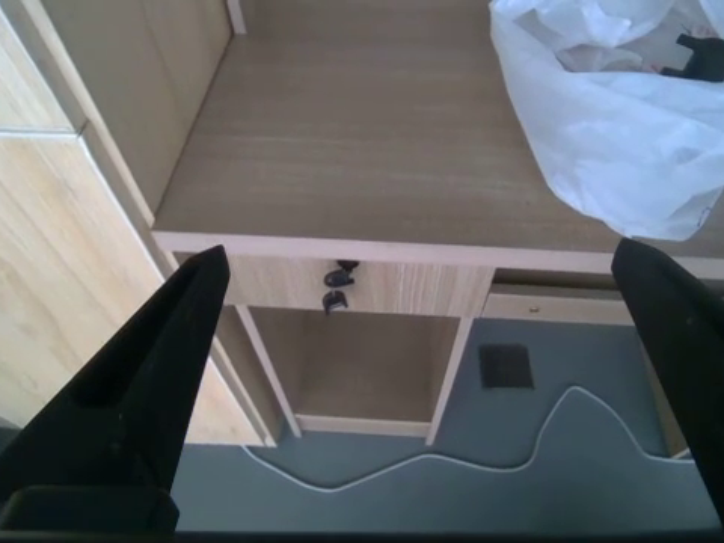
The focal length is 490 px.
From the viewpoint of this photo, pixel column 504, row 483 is 93.2 cm away.
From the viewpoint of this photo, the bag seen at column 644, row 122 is 37.1 cm away.
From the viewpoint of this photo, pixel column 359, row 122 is 51.4 cm away.
